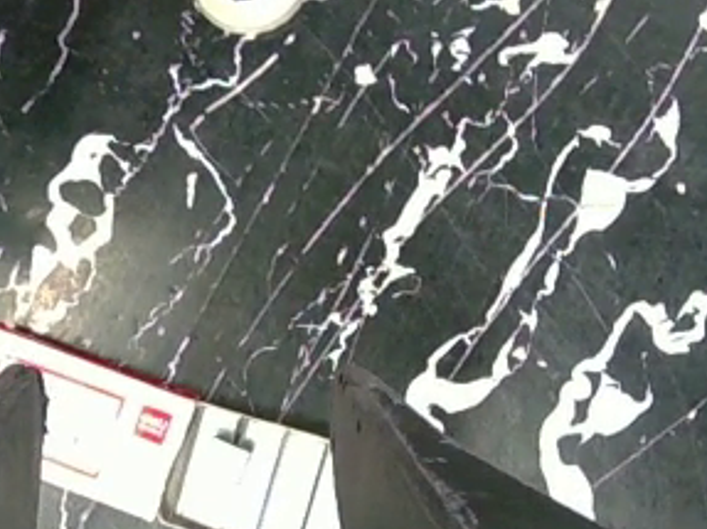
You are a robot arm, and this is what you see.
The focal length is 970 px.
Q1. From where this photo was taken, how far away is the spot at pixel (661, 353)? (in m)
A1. 0.298 meters

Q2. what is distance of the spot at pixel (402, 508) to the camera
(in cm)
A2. 9.8 centimeters

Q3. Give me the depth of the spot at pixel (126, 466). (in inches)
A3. 11.2 inches

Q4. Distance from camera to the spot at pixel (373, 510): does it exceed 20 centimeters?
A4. No

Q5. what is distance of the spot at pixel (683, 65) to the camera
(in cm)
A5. 30.6 centimeters

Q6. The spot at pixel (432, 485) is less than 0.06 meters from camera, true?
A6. No

